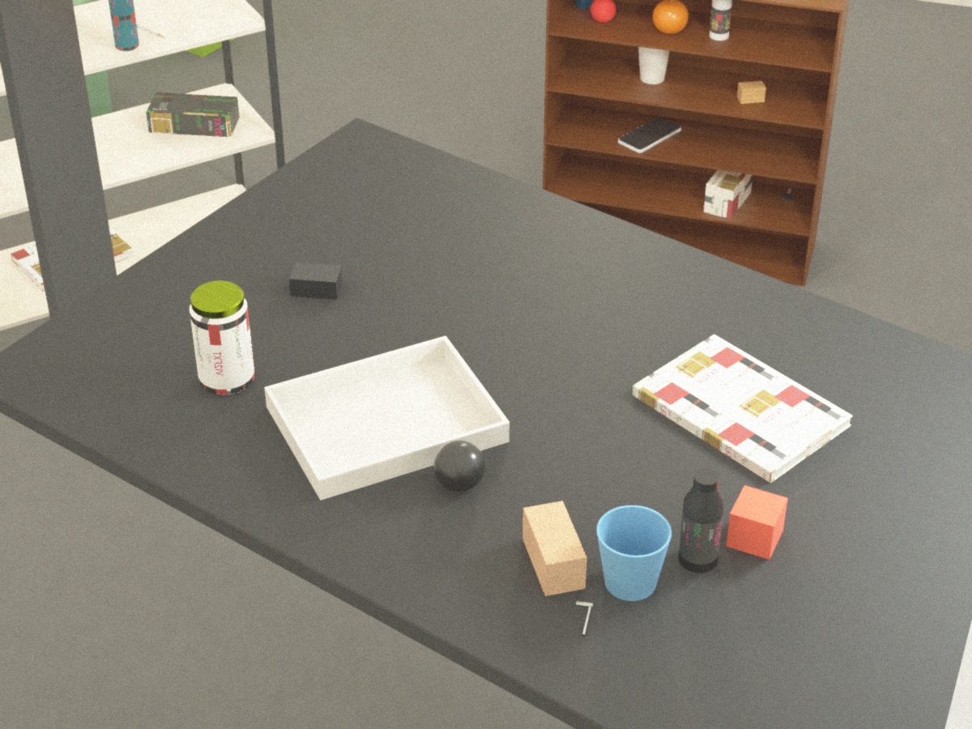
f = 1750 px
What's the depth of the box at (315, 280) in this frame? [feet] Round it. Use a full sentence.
The distance between the camera and the box at (315, 280) comes out to 9 feet.
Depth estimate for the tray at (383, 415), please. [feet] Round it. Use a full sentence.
The range from the camera to the tray at (383, 415) is 8 feet.
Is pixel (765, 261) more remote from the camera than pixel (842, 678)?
yes
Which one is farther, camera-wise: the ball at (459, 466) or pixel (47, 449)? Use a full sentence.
Of the pair the ball at (459, 466) and pixel (47, 449), the one farther out is pixel (47, 449).
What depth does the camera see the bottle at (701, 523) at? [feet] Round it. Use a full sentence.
The range from the camera to the bottle at (701, 523) is 7 feet.
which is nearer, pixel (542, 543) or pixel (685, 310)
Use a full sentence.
Of pixel (542, 543) and pixel (685, 310), the lower depth value goes to pixel (542, 543).
